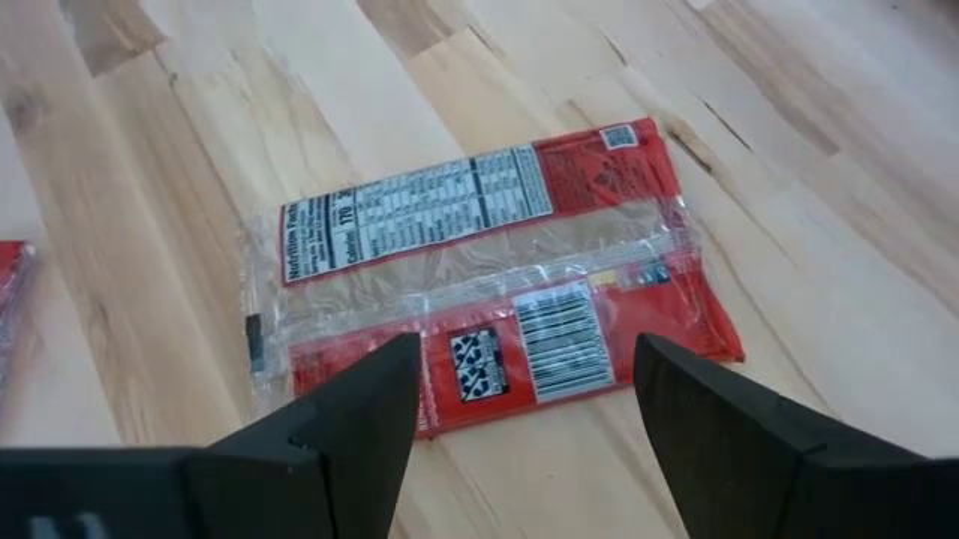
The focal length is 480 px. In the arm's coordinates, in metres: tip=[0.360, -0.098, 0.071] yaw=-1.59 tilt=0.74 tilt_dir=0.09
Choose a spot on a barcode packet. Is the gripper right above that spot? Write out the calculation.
Barcode packet: at (514, 252)
Going straight down, the gripper lands at: (531, 393)
Offset right in the picture ≈ -0.005 m
Offset up in the picture ≈ 0.052 m
Picture right, in the arm's axes = (cos(yaw), sin(yaw)) = (cos(-1.59), sin(-1.59)) = (-0.019, -1.000)
Picture up, in the arm's axes = (-sin(yaw), cos(yaw)) = (1.000, -0.019)
Move = offset right × picture right + offset up × picture up = -0.005 × (-0.019, -1.000) + 0.052 × (1.000, -0.019) = (0.052, 0.004) m
Goal = tip + move = (0.360, -0.098) + (0.052, 0.004) = (0.412, -0.094) m
Distance to move = √(0.052² + 0.004²) = 0.052 m
Lined up (within 0.02 m)? 0.052 ≥ 0.02, so no
